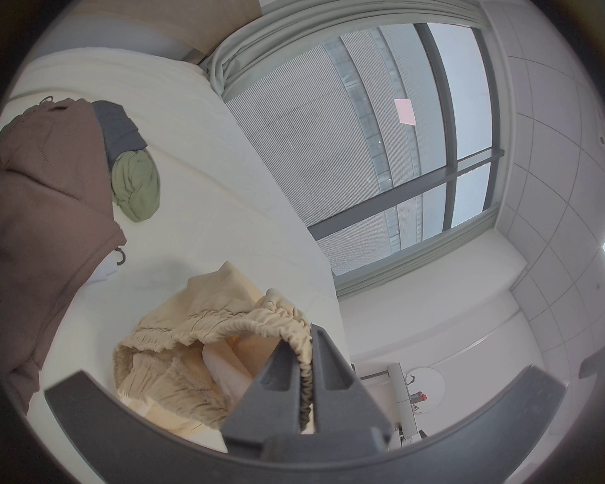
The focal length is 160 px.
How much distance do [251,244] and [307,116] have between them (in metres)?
0.990

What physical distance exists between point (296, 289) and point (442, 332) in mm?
1948

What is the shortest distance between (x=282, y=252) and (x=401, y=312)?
182.1 cm

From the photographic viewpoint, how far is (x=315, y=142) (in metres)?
1.081

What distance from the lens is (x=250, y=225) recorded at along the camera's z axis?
0.557m

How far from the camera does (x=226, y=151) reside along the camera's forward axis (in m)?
0.576

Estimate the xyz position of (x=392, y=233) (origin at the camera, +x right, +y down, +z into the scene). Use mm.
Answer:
(986, -102, 1635)

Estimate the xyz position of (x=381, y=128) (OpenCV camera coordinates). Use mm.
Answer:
(607, -876, 1019)

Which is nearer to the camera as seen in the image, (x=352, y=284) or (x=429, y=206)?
(x=429, y=206)

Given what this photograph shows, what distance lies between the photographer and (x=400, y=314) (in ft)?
5.576

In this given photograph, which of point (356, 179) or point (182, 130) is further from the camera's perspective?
point (356, 179)

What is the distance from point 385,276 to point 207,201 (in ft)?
6.638

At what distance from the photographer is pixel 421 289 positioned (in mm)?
1728

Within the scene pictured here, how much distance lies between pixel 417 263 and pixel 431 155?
1277 millimetres

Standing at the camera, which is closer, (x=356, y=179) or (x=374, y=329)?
(x=356, y=179)

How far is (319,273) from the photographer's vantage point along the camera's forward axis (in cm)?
116.9

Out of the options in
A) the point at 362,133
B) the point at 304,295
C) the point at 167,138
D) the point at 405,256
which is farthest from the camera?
the point at 405,256

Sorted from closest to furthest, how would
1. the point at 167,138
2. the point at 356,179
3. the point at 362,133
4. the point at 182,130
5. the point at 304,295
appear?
the point at 167,138
the point at 182,130
the point at 304,295
the point at 362,133
the point at 356,179

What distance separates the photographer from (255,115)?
0.905m

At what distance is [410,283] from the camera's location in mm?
1841

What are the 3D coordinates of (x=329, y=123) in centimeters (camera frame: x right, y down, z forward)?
(19.7, -84.4, 99.0)

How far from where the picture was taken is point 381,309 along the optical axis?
1.845 m

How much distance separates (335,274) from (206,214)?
1756 mm
